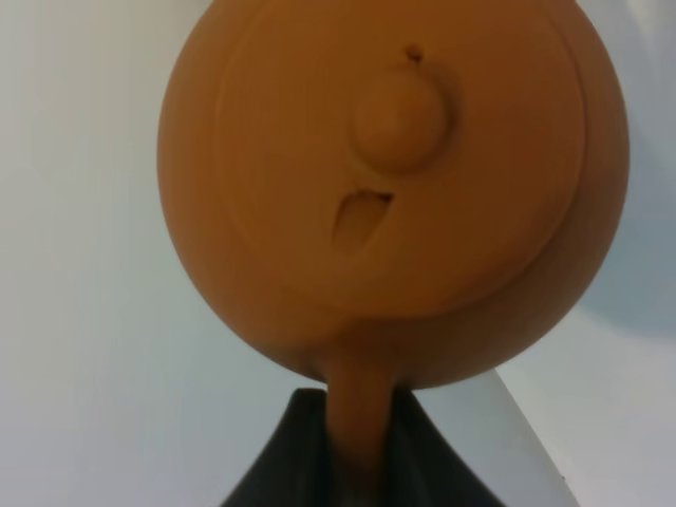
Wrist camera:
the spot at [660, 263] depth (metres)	0.198
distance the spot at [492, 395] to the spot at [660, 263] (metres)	0.139
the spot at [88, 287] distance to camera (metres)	0.290
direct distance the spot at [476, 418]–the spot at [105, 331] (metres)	0.192
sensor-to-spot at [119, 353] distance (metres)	0.298
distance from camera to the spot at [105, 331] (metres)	0.295
